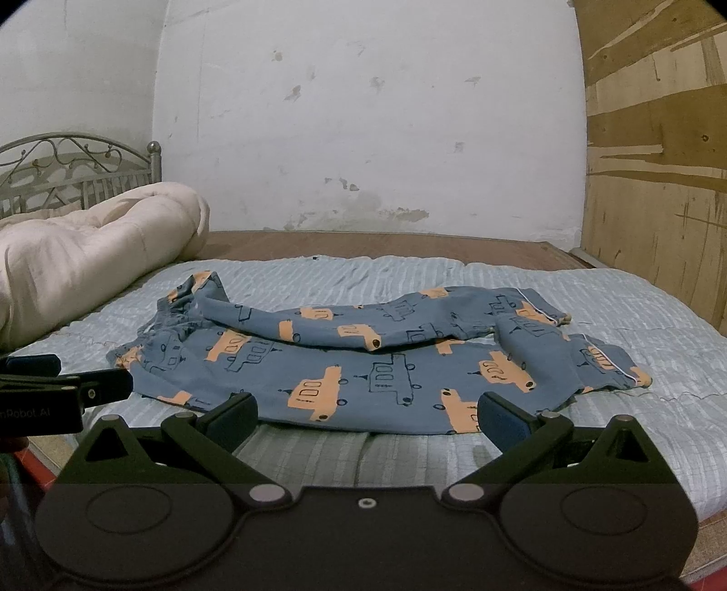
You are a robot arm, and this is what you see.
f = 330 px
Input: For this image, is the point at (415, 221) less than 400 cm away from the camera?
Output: Yep
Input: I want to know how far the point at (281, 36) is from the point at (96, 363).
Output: Approximately 1.742 m.
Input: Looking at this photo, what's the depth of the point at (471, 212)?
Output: Its depth is about 1.434 m.
